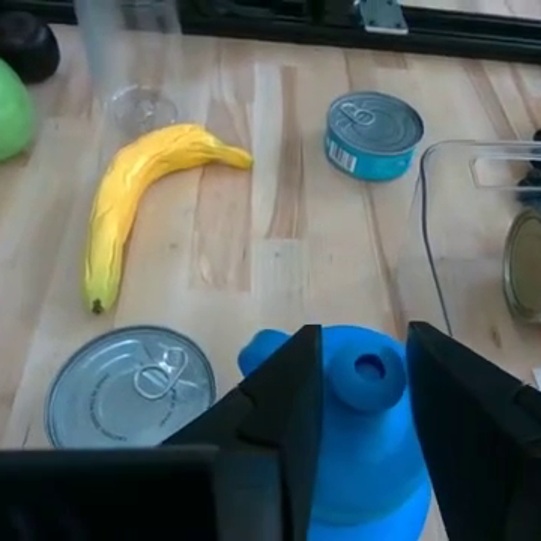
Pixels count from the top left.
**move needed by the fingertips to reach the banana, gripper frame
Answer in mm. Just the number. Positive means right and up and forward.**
[-128, 9, 292]

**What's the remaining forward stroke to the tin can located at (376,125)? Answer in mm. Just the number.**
343

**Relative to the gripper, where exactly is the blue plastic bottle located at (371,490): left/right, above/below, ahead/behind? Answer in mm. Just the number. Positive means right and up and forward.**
[-1, -28, -13]

